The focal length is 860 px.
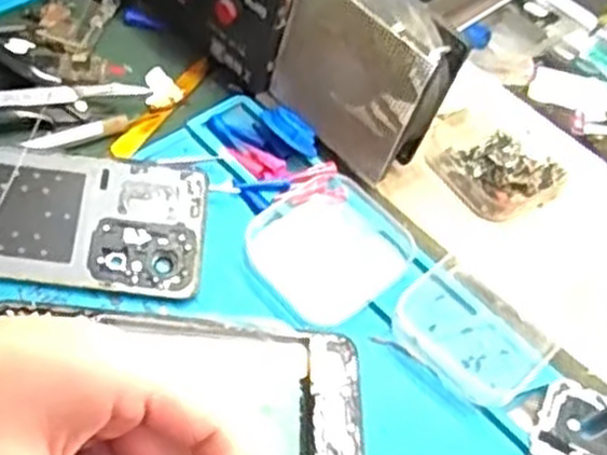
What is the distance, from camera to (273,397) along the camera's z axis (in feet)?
1.176

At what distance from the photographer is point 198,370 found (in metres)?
0.352

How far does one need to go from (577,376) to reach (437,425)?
0.233ft

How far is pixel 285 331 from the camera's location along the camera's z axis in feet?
1.238

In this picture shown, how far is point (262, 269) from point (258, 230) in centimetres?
2.0

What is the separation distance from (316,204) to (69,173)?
4.74 inches

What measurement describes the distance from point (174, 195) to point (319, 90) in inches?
3.71

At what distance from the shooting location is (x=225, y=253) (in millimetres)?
406

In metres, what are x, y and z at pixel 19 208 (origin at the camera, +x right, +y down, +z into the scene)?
(-0.132, -0.009, 0.388)

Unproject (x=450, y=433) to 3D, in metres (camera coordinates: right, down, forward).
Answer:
(0.061, 0.087, 0.371)

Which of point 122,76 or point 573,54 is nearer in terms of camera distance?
point 122,76

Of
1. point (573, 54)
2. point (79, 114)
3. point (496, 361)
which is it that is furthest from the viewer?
point (573, 54)

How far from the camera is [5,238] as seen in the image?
1.241 ft

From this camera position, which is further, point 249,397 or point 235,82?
point 235,82

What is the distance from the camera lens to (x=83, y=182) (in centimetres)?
40.4

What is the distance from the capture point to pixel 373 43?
0.405 meters

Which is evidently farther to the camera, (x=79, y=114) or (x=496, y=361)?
(x=79, y=114)

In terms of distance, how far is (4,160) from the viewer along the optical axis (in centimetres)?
40.1

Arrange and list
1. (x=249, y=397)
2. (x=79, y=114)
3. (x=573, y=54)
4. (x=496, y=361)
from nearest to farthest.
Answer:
(x=249, y=397) < (x=496, y=361) < (x=79, y=114) < (x=573, y=54)

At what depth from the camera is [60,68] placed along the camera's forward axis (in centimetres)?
45.5

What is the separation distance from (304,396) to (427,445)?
55 millimetres

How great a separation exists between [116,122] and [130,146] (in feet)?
0.050

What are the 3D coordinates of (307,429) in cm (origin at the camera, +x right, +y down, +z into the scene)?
(0.2, 8.3, 35.1)
